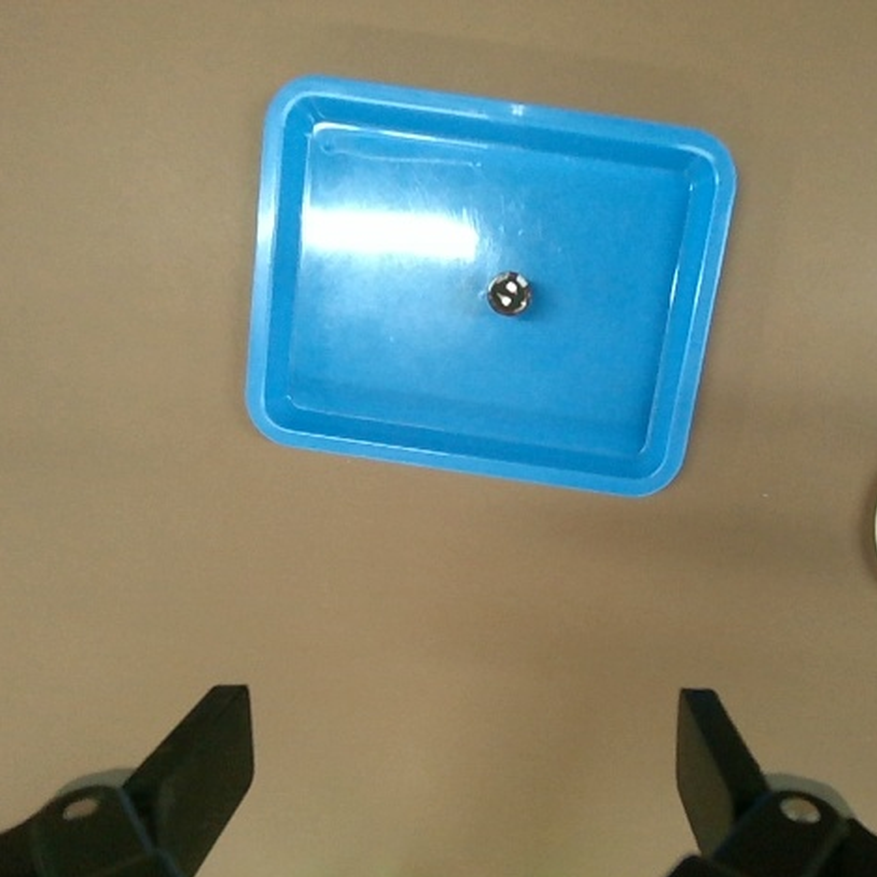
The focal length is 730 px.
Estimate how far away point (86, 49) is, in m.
0.52
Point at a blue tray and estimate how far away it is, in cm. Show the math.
Pixel: (402, 196)
Opposite edges: (256, 253), (708, 319)
Apparent size = √((708 - 256)² + (319 - 253)²) = 457 px
True size ≈ 33.0 cm
Depth = focal length · true size / apparent size = 730 · 33.0 / 457 = 52.7 cm
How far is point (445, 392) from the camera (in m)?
0.56
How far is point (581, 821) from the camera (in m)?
0.65
